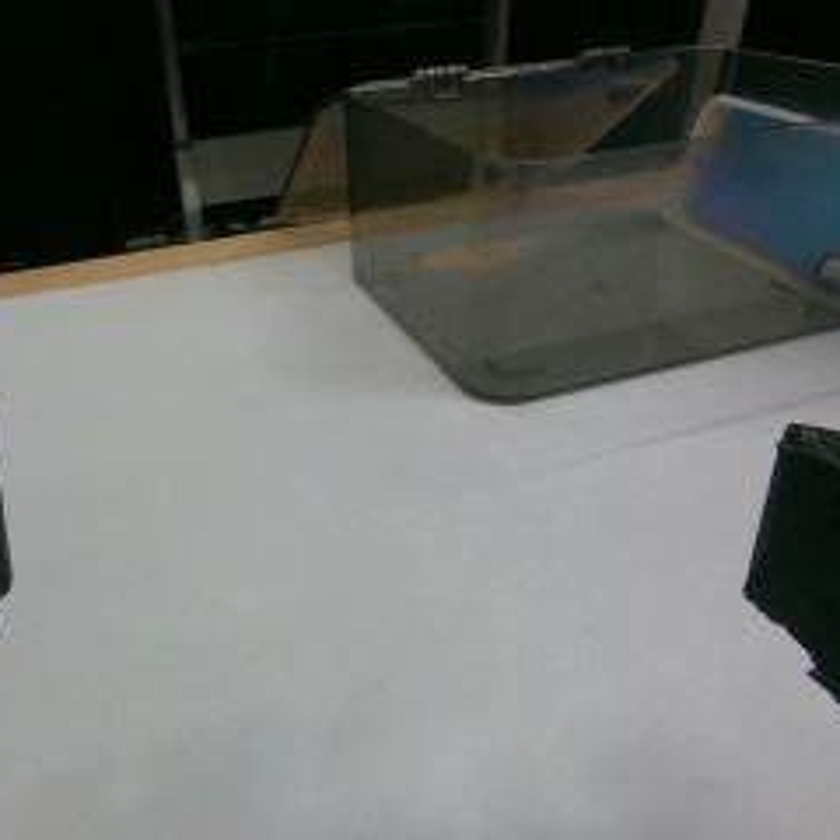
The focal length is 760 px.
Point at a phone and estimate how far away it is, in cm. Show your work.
Pixel: (810, 183)
Endpoints: (780, 281), (823, 122)
Size in pixels = sqrt((823 - 780)**2 + (281 - 122)**2) = 165 px
Real size ~ 6.3 cm
Depth = focal length * real size / size in pixels = 760 * 6.3 / 165 = 29.0 cm
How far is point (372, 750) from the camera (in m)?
0.19
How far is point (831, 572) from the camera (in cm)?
8.4
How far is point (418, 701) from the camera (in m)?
0.20
